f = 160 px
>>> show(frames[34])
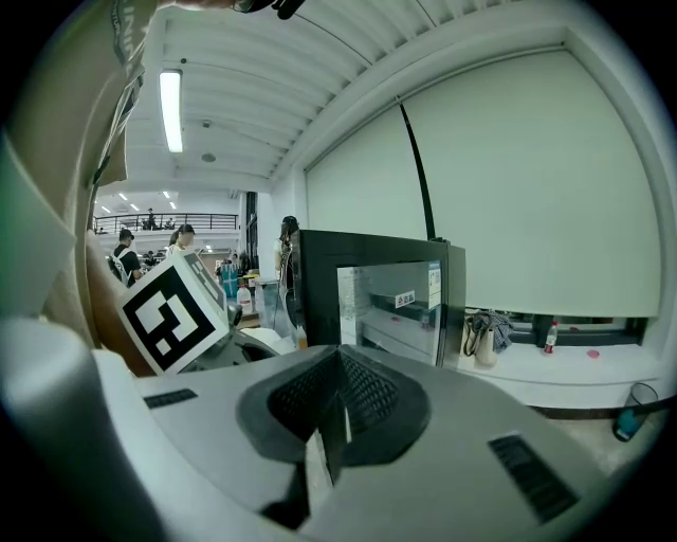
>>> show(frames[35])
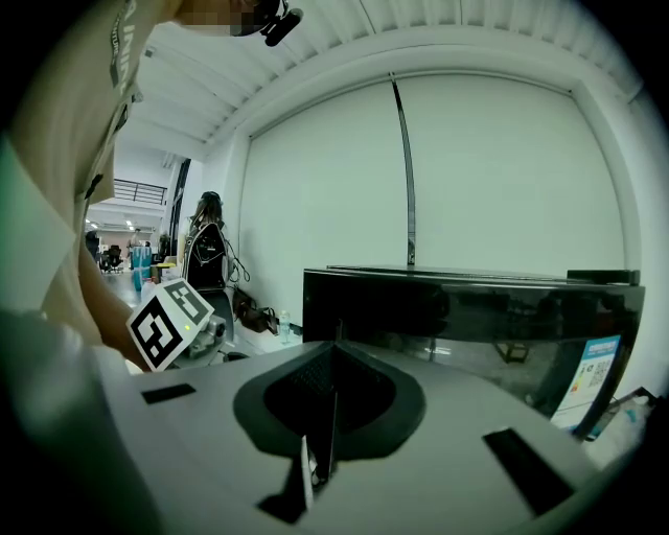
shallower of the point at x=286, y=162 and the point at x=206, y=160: point at x=286, y=162
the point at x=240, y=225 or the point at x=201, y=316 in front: point at x=201, y=316
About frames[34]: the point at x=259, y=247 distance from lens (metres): 4.01
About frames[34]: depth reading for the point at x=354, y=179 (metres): 1.65
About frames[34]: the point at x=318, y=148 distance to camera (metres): 1.98
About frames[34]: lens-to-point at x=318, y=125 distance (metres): 1.68
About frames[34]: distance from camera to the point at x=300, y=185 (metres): 2.42
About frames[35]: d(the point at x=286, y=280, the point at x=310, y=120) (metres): 1.50
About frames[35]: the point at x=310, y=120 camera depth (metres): 1.18
